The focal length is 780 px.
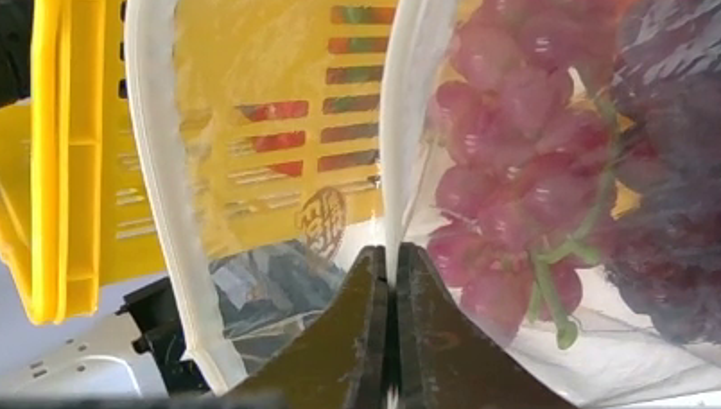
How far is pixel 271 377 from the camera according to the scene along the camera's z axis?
0.087 meters

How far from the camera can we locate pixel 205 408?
35 mm

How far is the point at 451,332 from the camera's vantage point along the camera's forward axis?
9.9 centimetres

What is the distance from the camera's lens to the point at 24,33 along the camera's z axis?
0.411 metres

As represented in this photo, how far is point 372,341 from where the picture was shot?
98 millimetres

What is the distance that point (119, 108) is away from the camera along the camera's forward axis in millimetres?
295

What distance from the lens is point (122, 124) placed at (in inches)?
11.72

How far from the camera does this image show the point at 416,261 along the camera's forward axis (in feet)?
0.434
